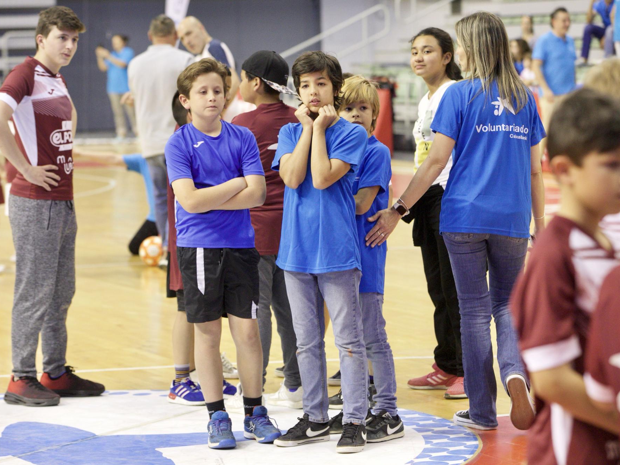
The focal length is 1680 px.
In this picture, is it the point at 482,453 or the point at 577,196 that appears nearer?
the point at 577,196

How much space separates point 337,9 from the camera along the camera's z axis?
147ft

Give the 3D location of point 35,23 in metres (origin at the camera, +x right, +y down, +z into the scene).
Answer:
(-6.97, -5.30, 42.52)

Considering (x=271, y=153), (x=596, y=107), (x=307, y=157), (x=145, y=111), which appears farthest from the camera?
(x=145, y=111)

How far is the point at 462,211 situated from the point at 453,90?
0.49 meters

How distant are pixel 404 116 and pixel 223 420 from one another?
2461cm

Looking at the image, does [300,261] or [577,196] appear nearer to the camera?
[577,196]

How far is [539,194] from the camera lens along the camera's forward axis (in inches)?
284

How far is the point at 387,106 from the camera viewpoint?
1180 inches

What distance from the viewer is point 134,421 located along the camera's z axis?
24.7 ft

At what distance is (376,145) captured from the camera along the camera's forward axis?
279 inches

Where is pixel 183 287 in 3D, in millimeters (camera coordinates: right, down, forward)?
(-543, 236, 7196)

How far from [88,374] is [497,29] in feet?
11.4

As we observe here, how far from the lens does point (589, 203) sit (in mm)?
3099

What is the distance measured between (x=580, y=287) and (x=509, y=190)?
3.73 meters

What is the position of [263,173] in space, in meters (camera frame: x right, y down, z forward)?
(-0.20, -0.25, 7.17)

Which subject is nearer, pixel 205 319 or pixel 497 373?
pixel 205 319

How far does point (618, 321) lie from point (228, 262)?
4.12 metres

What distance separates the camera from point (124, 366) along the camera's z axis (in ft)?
30.9

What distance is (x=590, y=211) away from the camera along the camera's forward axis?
3138 mm

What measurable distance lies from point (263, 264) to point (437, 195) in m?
0.94

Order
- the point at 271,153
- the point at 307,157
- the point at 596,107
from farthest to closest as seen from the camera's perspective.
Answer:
the point at 271,153
the point at 307,157
the point at 596,107

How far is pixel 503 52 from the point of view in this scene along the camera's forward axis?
6.76m
